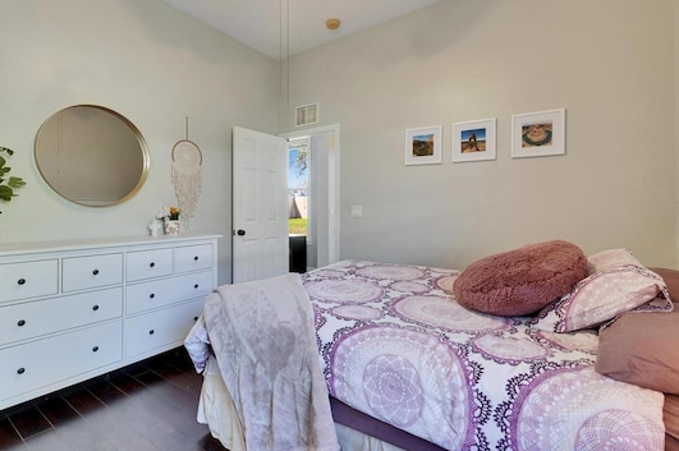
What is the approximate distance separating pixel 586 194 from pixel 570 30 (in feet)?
4.12

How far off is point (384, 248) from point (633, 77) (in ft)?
7.53

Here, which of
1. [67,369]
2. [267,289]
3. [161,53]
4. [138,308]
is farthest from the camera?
[161,53]

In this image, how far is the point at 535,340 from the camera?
1265 millimetres

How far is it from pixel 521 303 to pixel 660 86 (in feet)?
6.86

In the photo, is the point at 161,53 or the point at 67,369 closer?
the point at 67,369

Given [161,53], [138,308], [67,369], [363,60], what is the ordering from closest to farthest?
[67,369], [138,308], [161,53], [363,60]

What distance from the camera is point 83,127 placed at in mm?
2322

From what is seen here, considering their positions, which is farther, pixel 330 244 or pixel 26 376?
pixel 330 244

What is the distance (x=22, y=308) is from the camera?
174cm

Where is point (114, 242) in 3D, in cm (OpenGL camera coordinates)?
(-157, -11, -217)

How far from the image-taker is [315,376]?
4.21ft

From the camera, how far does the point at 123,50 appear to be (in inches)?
99.3

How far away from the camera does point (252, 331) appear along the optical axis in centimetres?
139

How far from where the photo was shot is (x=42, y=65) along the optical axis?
6.81ft

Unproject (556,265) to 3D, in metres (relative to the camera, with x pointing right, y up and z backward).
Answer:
(0.91, -0.16, -1.48)

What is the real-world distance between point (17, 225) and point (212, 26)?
2.53m

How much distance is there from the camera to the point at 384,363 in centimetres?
122

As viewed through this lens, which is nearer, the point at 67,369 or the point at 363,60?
the point at 67,369

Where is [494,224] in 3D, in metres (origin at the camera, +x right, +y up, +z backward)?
(1.31, 0.02, -2.93)

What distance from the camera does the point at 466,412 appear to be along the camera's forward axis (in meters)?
1.07

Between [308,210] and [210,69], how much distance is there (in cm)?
270

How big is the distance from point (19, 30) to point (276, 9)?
6.58ft
